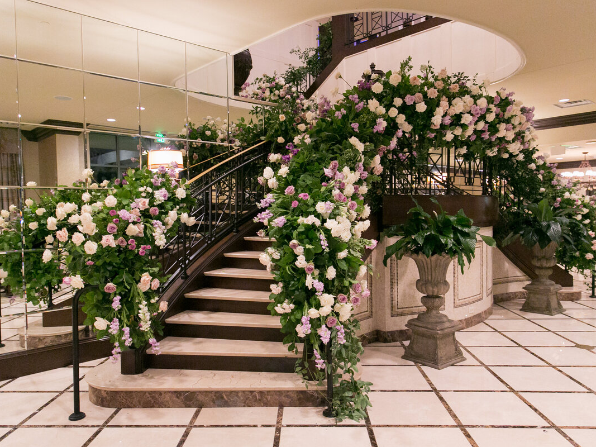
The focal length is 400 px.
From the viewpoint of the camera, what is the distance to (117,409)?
3.04 metres

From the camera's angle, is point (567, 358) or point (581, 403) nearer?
point (581, 403)

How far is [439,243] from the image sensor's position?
12.3 ft

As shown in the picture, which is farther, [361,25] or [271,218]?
[361,25]

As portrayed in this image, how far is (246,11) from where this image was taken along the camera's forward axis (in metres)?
4.39

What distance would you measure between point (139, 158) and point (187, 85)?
1287 mm

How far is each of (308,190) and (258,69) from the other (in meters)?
8.76

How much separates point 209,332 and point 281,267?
120cm

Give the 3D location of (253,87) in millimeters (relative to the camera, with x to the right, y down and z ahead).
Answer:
(-819, -2484, 7358)

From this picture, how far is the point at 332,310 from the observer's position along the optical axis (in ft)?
9.34

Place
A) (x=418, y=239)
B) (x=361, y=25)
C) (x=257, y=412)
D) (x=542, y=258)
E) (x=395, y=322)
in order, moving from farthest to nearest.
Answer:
(x=361, y=25), (x=542, y=258), (x=395, y=322), (x=418, y=239), (x=257, y=412)

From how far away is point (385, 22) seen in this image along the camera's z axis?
877 centimetres

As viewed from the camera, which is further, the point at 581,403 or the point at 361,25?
the point at 361,25

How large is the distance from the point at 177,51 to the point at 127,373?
396cm

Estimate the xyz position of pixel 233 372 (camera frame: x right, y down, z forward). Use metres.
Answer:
(-0.53, 1.22, 3.30)

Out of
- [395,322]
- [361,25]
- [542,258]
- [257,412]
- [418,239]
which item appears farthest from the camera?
[361,25]

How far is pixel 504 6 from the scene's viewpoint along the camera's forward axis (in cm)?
424

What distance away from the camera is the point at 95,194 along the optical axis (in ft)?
11.0

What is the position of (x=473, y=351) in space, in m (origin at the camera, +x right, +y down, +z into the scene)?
(1.82, 1.33, 4.26)

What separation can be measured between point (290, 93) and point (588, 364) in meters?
5.38

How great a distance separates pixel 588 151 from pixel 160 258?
14.3m

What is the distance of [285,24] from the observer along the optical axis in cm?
476

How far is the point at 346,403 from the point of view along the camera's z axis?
2.93 m
